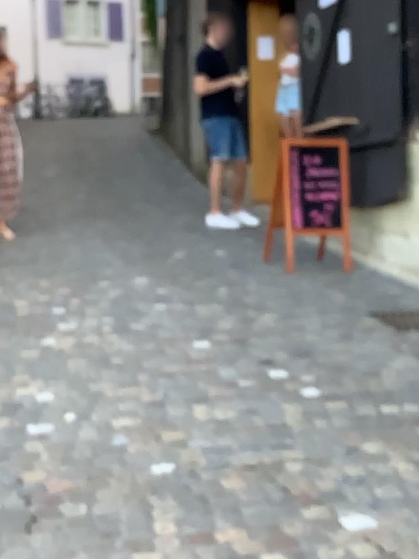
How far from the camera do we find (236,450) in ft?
12.8

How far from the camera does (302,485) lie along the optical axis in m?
3.57

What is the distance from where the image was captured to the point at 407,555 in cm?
305

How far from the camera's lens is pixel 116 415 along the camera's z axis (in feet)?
14.0
